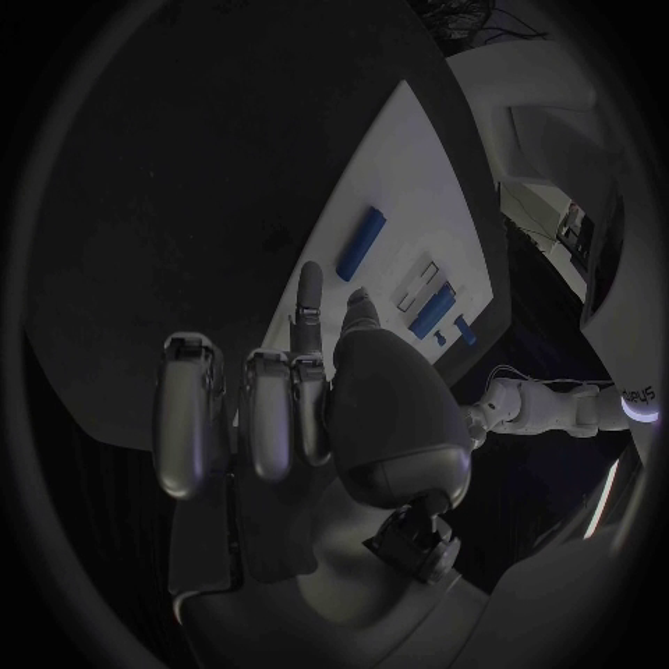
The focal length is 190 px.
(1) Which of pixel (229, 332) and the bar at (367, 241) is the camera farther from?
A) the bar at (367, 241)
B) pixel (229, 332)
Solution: B)
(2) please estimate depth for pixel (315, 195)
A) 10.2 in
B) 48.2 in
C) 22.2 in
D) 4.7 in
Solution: D)
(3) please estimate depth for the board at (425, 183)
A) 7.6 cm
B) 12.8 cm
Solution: B)
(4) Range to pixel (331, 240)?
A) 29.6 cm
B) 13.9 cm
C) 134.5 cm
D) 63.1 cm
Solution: B)
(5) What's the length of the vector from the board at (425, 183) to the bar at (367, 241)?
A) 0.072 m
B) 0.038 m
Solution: A)
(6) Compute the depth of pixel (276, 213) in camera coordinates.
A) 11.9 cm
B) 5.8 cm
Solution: A)
